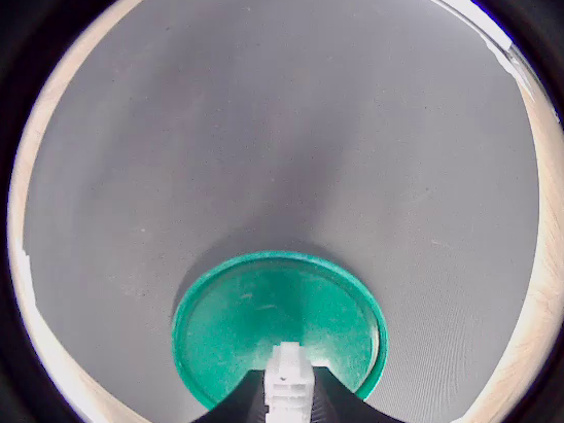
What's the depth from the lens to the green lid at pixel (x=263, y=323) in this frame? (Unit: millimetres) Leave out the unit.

102

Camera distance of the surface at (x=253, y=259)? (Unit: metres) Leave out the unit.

0.104

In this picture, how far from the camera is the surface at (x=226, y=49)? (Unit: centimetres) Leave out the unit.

11.8

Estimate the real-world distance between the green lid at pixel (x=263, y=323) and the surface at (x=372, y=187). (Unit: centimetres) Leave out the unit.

6.6

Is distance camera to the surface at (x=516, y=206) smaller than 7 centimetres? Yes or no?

no

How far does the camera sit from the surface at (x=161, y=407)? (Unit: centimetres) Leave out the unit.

9.6

